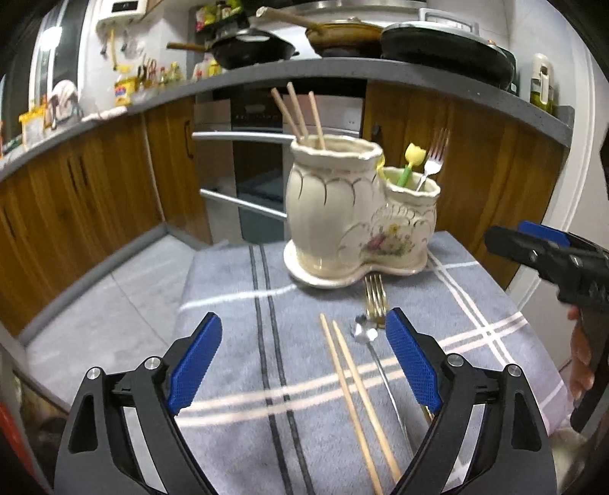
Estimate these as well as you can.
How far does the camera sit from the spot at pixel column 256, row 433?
About 13.4 centimeters.
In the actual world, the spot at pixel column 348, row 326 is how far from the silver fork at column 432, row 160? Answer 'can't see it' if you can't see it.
About 22.0 centimeters.
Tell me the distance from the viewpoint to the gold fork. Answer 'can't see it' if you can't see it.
About 24.7 centimeters.
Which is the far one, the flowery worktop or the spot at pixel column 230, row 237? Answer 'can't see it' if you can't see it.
can't see it
